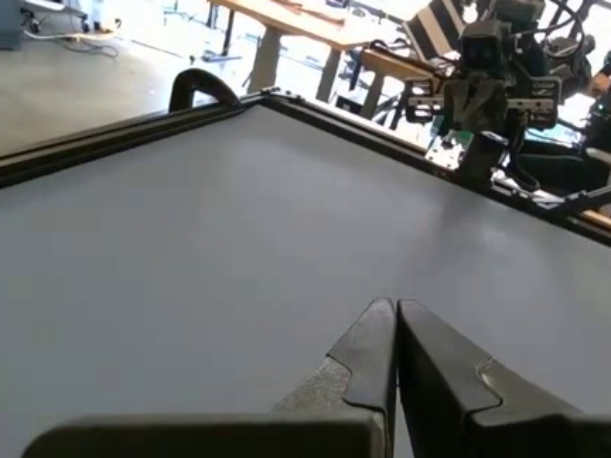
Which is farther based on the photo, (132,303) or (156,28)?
(156,28)

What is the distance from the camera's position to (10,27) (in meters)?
3.87

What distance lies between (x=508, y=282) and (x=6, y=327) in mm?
480

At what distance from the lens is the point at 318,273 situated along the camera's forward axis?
1.439ft

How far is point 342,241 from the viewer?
0.50m

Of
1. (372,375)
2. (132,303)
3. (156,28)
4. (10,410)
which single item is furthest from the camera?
(156,28)

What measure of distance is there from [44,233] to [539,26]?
604 millimetres

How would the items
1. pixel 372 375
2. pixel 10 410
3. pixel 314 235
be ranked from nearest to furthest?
pixel 372 375 → pixel 10 410 → pixel 314 235

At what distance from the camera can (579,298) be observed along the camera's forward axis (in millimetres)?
529

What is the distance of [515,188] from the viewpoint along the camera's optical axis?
741 mm

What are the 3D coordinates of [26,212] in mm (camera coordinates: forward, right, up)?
(400, -229, 13)

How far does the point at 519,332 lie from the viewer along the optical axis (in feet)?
1.43

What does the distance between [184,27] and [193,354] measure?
5.35 m

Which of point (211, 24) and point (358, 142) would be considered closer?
point (358, 142)

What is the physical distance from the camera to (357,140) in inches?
31.80

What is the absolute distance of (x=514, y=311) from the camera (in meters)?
0.47

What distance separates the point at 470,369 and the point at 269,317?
0.31 metres

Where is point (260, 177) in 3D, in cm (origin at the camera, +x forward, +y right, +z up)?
(59.0, -5.4, 6.5)

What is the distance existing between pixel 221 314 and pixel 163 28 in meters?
5.23

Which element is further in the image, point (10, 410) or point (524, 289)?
point (524, 289)

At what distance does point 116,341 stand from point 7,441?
0.08m

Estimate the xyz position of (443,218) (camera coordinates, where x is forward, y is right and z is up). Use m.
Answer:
(0.635, 0.196, 0.015)

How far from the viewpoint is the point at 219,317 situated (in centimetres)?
35.0
